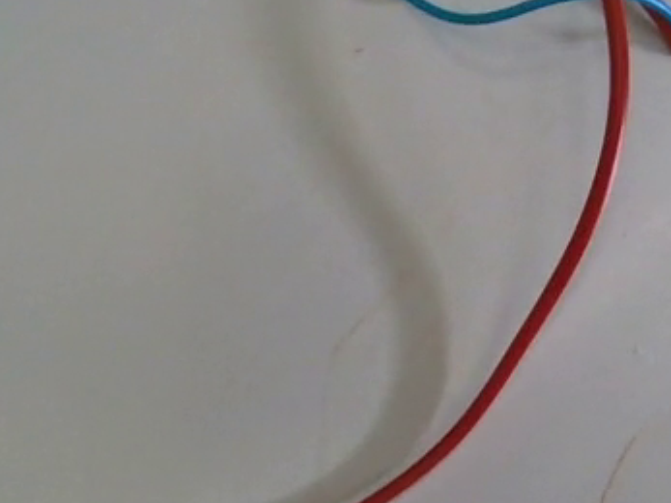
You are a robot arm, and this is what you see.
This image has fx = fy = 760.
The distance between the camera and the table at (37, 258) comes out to 136 millimetres.
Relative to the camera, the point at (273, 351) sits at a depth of 142 millimetres.
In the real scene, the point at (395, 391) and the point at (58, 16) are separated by 89 millimetres, point to point.
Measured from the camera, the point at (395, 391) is 146 millimetres away.
